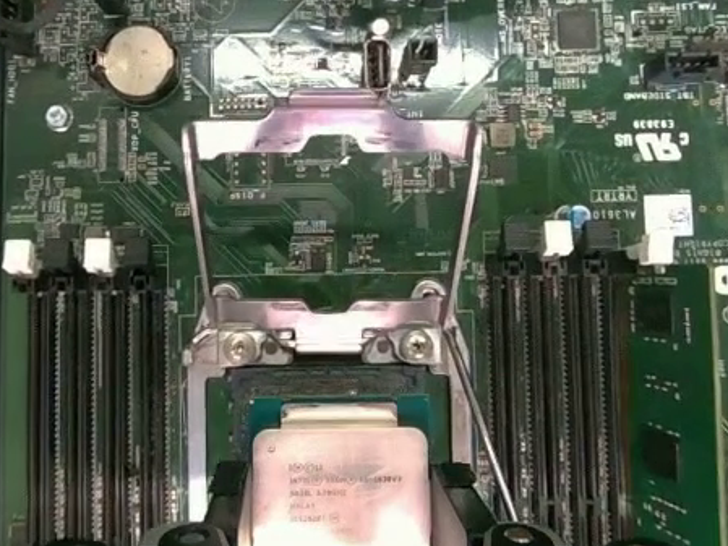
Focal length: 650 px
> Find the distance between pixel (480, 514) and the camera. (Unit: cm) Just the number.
13.3
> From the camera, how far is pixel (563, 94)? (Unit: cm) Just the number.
18.2
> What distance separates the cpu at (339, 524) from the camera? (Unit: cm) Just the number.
15.7
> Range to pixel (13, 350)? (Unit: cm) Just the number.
16.7
